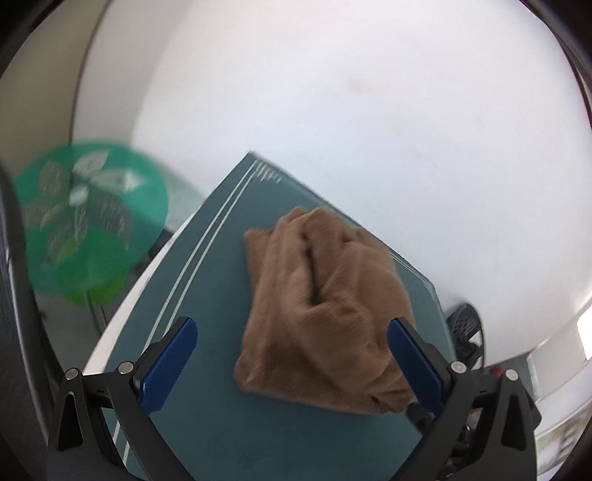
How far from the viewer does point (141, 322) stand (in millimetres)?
165

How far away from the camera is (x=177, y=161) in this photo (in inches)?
22.84

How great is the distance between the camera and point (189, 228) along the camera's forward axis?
0.872 feet

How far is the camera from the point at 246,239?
30.6 cm

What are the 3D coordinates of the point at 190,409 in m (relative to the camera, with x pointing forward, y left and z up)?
(0.142, 0.085, -0.132)

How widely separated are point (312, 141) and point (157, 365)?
54.5 cm

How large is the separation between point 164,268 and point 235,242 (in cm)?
10.8

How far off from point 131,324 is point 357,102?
569 mm

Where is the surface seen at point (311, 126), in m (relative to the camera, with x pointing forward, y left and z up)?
(0.483, -0.047, 0.297)

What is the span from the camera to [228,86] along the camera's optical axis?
438 millimetres

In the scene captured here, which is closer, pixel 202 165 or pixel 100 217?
pixel 100 217

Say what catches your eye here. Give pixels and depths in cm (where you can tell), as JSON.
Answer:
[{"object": "round green glass table", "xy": [89, 221]}, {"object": "brown fleece garment", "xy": [326, 315]}, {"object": "dark fan", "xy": [466, 333], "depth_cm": 79.5}, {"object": "teal mat", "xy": [207, 296], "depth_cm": 22.5}, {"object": "black mesh chair", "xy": [15, 296]}]

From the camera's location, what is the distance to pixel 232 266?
270 mm

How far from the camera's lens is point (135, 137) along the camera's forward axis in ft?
1.761

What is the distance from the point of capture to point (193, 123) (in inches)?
19.95

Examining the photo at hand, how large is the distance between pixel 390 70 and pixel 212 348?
1.983 feet

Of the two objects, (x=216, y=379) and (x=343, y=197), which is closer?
(x=216, y=379)

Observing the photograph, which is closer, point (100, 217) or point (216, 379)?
point (216, 379)
